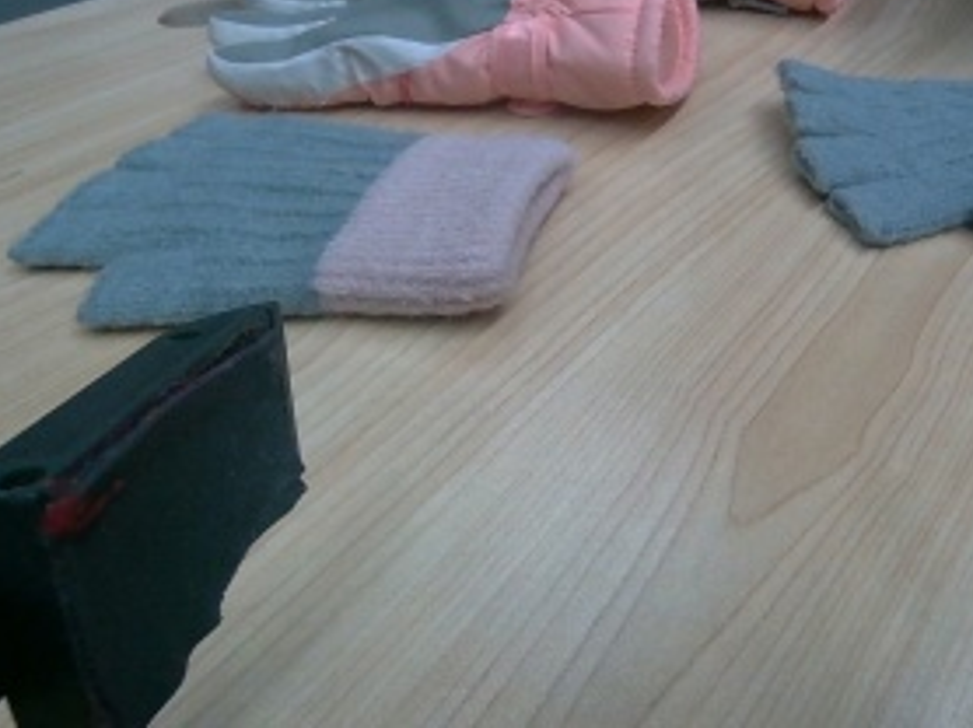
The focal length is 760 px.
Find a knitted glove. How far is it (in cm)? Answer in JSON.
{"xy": [313, 215], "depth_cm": 22.5}
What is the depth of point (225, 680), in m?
0.129
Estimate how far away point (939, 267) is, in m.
0.209
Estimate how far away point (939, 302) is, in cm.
19.8
